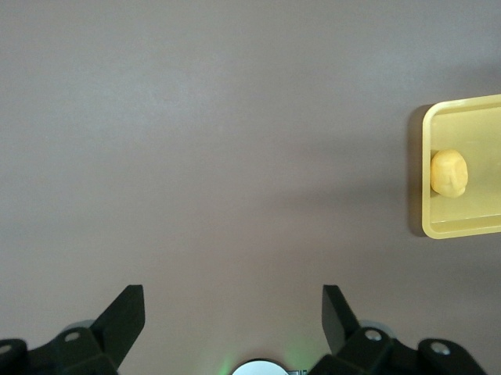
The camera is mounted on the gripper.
Question: Length of the potato located at (448, 173) (longest side)?
Answer: roughly 0.087m

Question: What depth does the camera see the tray located at (462, 227) at?
Answer: roughly 0.594m

Question: How far is the potato located at (448, 173) from the tray located at (462, 227)?
Answer: roughly 0.135m

